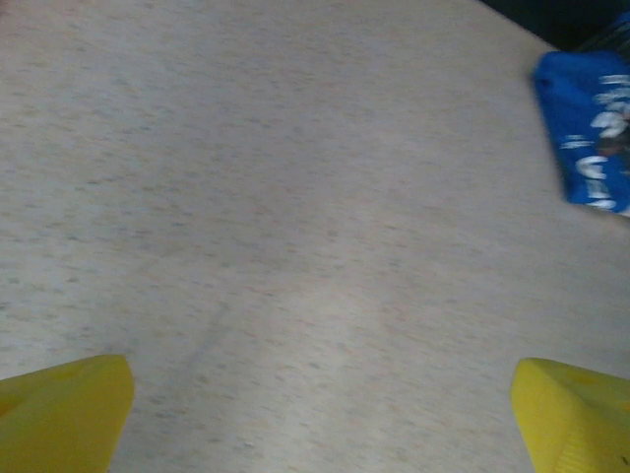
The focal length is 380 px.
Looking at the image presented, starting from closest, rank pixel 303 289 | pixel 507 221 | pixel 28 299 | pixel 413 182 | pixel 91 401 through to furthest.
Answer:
pixel 91 401 → pixel 28 299 → pixel 303 289 → pixel 413 182 → pixel 507 221

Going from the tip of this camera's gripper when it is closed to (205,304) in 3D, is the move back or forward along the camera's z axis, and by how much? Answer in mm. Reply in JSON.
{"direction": "forward", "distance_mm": 164}

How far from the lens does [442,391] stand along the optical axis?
1.065 feet

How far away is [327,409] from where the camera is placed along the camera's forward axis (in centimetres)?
27.4

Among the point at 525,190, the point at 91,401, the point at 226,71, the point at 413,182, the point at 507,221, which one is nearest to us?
the point at 91,401

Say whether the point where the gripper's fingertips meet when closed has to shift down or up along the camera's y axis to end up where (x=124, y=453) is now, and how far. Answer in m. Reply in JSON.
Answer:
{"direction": "down", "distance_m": 0.088}

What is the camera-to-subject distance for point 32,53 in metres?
0.252

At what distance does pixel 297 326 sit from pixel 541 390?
213 mm

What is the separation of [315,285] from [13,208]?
0.201m

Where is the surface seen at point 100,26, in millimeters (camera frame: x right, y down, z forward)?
(-158, -154, 279)

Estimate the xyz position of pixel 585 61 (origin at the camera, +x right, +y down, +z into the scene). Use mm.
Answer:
(371, -239, 520)

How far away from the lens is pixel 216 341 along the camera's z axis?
253mm

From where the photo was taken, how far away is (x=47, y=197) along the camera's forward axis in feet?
0.763

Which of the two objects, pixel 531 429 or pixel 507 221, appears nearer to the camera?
pixel 531 429

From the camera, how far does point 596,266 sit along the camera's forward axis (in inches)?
19.41

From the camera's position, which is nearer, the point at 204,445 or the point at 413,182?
the point at 204,445

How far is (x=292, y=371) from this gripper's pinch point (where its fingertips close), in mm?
189

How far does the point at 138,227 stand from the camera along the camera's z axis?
0.251m

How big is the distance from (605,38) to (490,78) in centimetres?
26.9

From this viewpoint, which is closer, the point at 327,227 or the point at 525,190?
the point at 327,227

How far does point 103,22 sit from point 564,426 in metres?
0.351

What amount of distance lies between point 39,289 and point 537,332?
1.452 ft

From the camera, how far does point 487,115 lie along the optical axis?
47.7 centimetres

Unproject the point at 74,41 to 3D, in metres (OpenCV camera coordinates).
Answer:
(-0.169, -0.136, 0.267)

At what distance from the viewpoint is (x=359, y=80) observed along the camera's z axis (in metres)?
0.388

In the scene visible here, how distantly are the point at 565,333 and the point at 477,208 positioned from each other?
0.568 feet

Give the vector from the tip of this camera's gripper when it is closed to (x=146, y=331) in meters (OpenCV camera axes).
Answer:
(-0.106, 0.025, 0.143)
